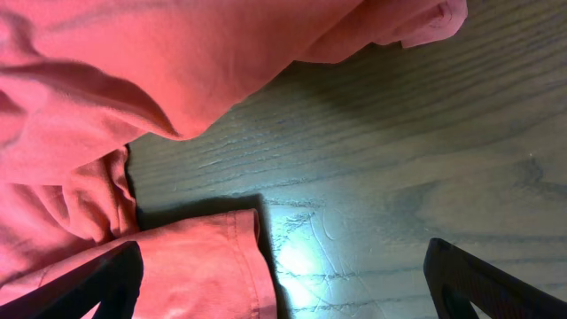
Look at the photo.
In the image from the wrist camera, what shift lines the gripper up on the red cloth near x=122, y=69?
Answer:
104 millimetres left and 47 millimetres up
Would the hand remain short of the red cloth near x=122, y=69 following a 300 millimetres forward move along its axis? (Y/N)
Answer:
N
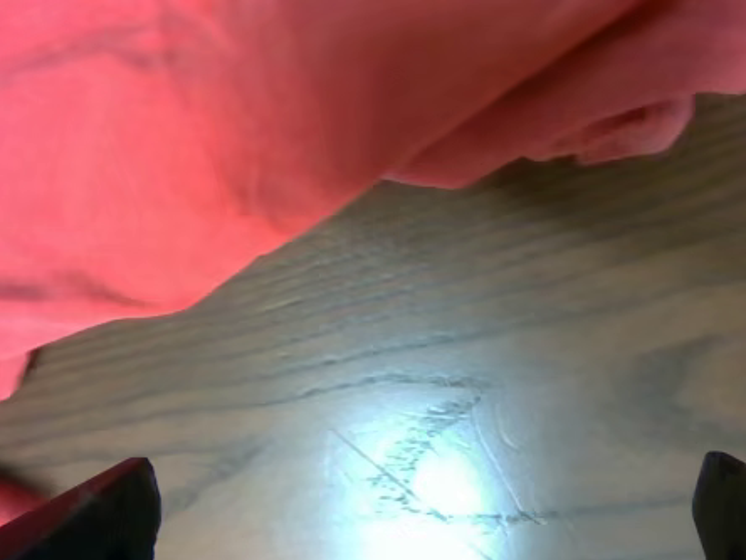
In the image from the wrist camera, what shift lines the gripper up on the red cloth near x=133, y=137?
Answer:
99 millimetres left and 45 millimetres up
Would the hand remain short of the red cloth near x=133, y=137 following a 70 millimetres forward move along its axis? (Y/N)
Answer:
Y
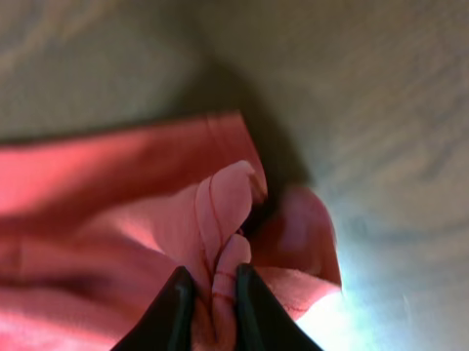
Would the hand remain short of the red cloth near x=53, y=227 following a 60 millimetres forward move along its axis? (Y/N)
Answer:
Y
